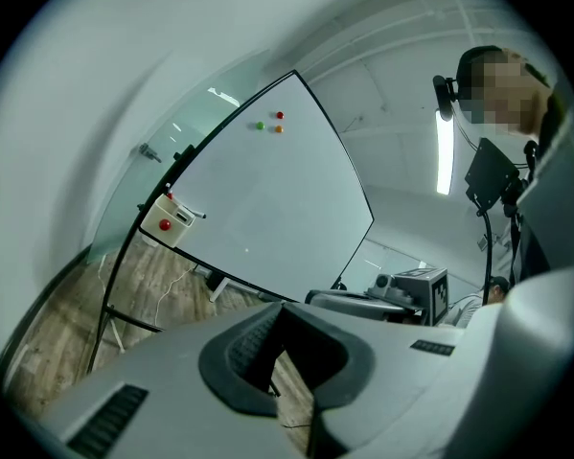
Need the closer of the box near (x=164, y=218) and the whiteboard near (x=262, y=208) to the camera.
The box.
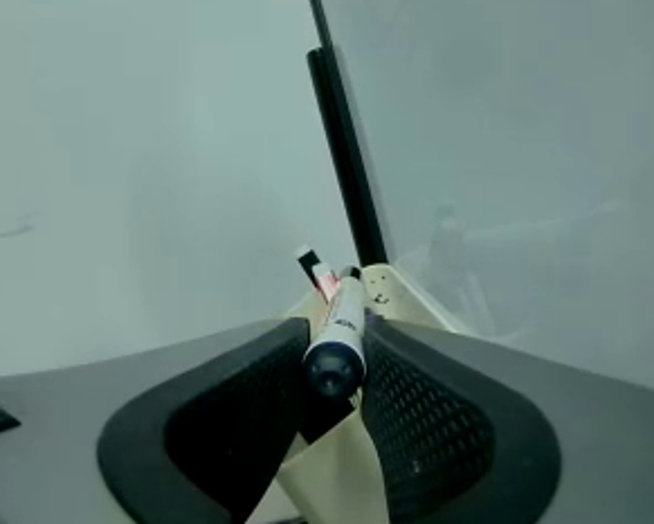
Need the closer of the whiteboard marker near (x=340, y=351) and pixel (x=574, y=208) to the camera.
Pixel (x=574, y=208).
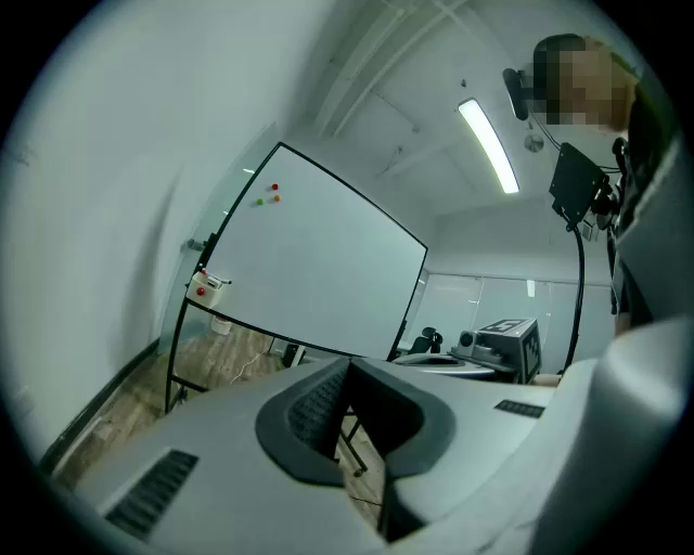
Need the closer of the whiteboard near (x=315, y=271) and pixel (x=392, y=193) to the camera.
The whiteboard near (x=315, y=271).
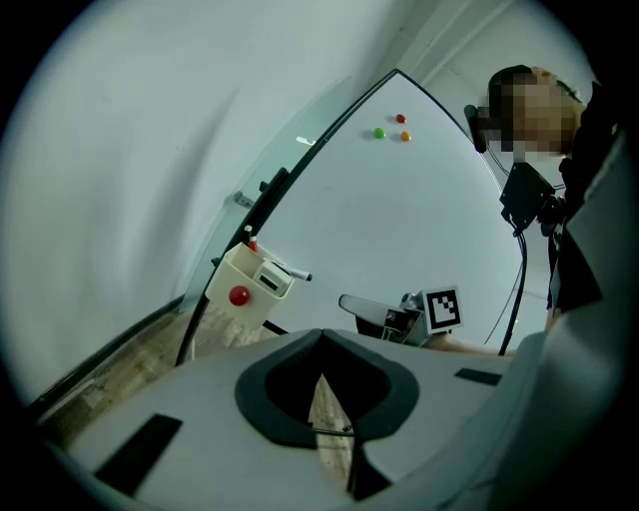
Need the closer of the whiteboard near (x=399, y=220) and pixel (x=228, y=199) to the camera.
The whiteboard near (x=399, y=220).
